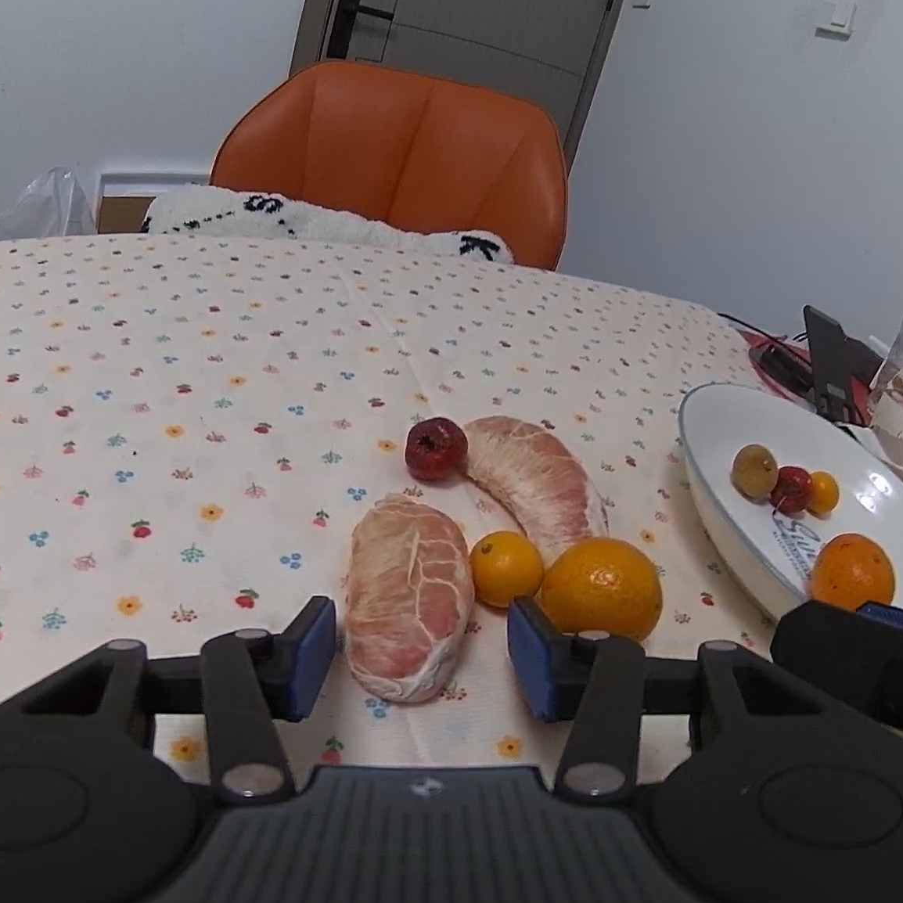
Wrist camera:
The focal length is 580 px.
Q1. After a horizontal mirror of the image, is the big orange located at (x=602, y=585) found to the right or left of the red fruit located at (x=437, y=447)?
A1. left

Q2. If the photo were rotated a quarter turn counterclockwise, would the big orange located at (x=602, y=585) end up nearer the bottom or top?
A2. top

